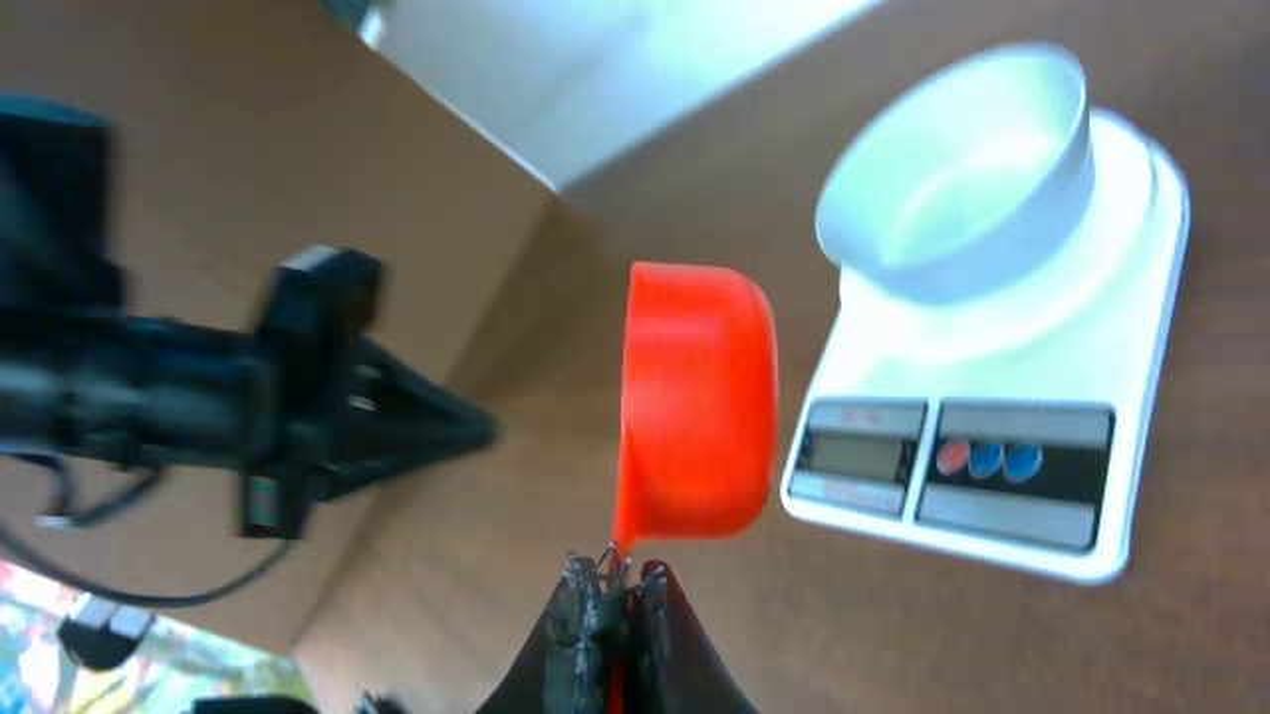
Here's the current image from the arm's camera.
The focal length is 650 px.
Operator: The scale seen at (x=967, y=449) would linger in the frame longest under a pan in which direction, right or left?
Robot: right
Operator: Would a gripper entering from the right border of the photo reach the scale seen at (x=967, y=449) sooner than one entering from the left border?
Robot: yes
